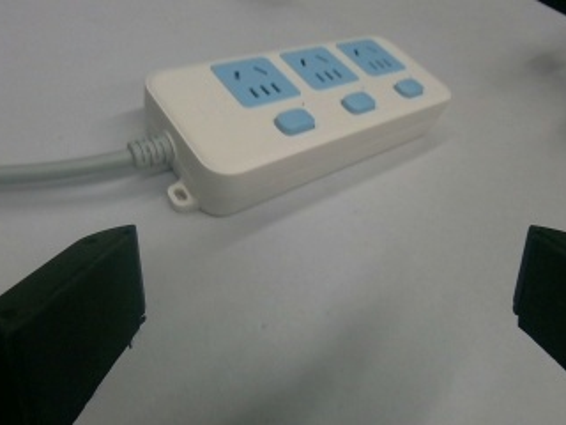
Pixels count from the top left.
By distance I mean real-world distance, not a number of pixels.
The direct distance between the spot at 435,126 and the spot at 386,55 works out to 58 mm.
A straight line from the spot at 306,392 to the spot at 556,160 would be 246 mm long.
The spot at 243,29 and the spot at 264,224 are 171 mm apart.
Along the optical axis, the spot at 243,29 is offset behind the spot at 312,62 by 64 mm.
